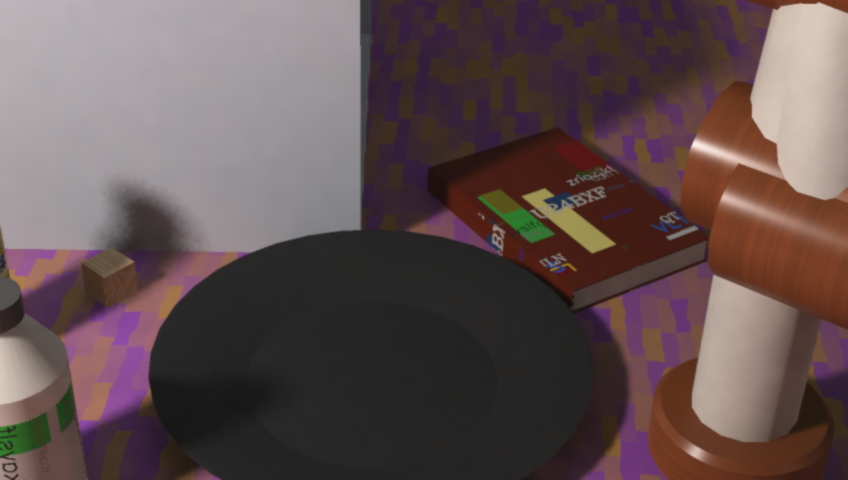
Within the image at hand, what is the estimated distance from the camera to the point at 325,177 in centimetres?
90.1

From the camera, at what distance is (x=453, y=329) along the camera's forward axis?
86.5cm

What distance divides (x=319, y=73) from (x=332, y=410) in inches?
8.39

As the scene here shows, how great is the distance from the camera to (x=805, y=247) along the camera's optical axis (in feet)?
2.07

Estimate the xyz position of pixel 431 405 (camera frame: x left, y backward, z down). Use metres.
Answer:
(-0.004, -0.805, 0.098)

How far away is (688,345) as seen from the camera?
2.834ft

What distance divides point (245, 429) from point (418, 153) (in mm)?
335

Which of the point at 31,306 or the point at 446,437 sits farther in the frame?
the point at 31,306

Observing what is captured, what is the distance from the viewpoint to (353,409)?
0.80 m

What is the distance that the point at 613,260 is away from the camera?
904 millimetres

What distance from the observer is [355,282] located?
89.5 cm

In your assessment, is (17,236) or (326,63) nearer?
(326,63)

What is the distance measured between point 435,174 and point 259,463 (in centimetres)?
30.9

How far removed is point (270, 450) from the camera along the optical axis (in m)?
0.77

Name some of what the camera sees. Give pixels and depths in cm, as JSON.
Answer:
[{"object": "book", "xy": [567, 217], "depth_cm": 94.4}, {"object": "cube", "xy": [109, 277], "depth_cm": 87.0}]

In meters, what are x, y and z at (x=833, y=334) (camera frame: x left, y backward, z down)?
(-0.263, -0.877, 0.061)

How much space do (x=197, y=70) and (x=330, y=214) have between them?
135 mm

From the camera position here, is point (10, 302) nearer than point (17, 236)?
Yes
